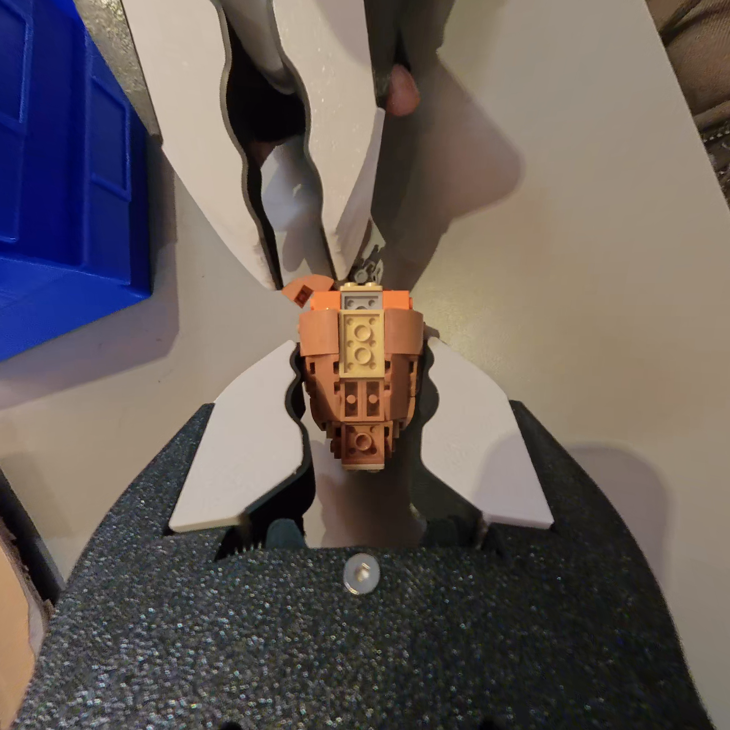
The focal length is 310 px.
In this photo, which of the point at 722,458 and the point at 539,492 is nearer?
the point at 539,492

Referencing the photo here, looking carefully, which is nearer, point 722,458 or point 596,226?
point 722,458

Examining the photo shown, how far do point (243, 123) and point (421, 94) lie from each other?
0.357 feet

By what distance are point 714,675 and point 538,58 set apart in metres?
0.251

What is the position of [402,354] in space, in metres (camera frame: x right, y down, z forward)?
(0.013, -0.004, 0.109)

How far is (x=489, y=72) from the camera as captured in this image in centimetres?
15.3

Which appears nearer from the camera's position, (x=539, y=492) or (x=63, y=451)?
(x=539, y=492)

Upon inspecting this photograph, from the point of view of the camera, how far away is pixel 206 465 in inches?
2.85

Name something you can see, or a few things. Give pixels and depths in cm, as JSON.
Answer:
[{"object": "blue bin", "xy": [59, 197], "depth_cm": 17.2}, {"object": "grey table", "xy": [553, 316], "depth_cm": 12.9}]

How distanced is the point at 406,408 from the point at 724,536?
4.41 inches

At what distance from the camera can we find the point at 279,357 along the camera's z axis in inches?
4.39

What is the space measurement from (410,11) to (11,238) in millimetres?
239

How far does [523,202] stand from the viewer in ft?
0.456

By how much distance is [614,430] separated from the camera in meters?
0.116

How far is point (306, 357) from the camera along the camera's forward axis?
115mm

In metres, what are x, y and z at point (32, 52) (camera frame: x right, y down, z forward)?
(-0.186, -0.175, 0.172)

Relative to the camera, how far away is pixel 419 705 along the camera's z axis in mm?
38

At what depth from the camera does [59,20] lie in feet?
0.646
